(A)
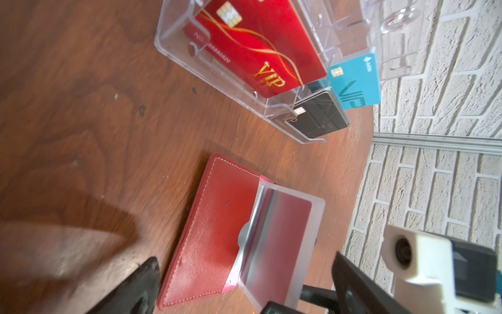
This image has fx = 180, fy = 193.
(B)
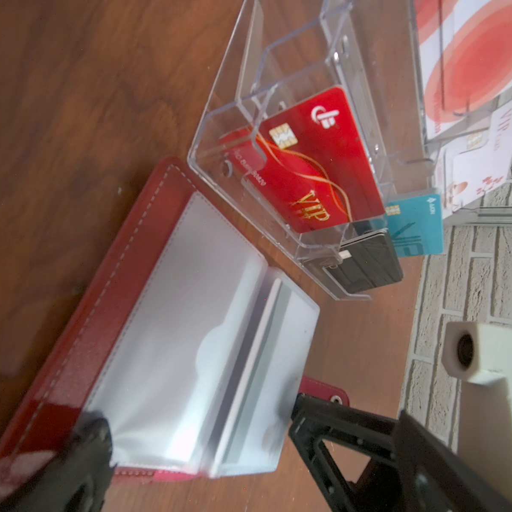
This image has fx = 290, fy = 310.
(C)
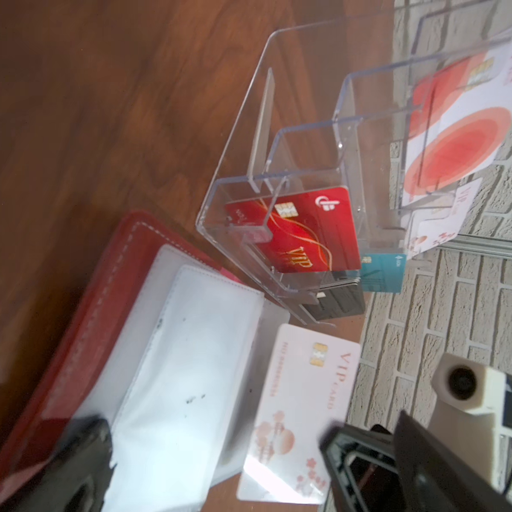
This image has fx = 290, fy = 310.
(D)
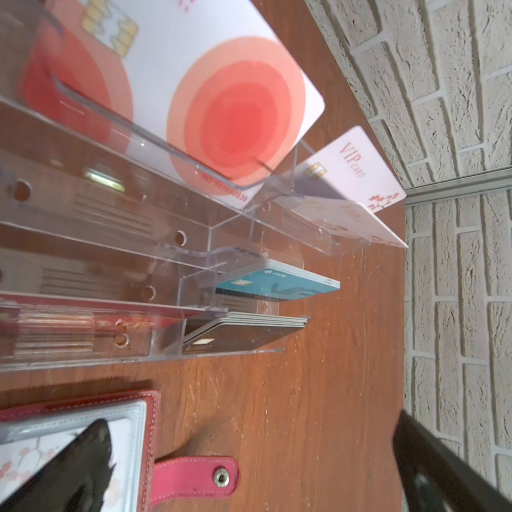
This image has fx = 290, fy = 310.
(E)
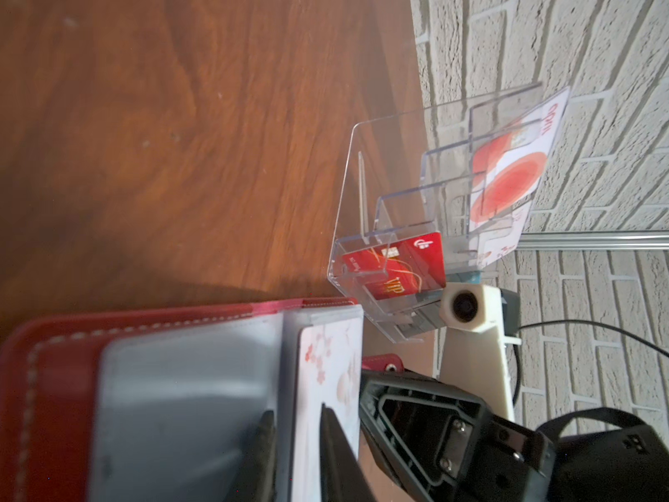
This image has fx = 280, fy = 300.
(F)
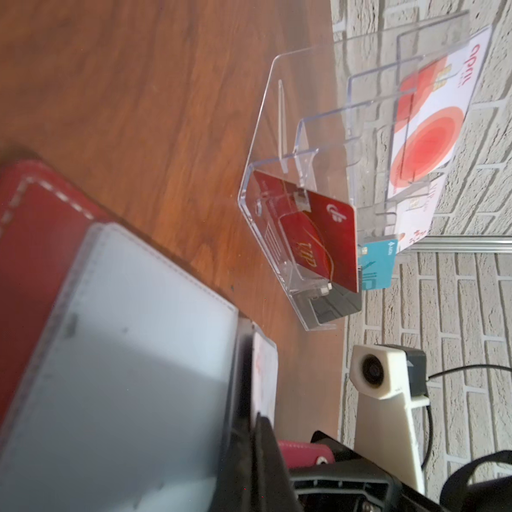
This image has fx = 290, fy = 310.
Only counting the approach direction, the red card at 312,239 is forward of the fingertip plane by 84mm.
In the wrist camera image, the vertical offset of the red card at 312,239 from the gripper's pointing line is 30mm up.
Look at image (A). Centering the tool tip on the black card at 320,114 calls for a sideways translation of 74mm right.
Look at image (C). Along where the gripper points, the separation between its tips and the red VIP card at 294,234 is 78mm.
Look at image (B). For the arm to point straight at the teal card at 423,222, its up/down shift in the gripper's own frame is 25mm up.
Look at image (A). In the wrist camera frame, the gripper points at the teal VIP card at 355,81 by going up.
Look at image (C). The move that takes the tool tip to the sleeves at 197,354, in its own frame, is 21mm left, 8mm up and 25mm forward.
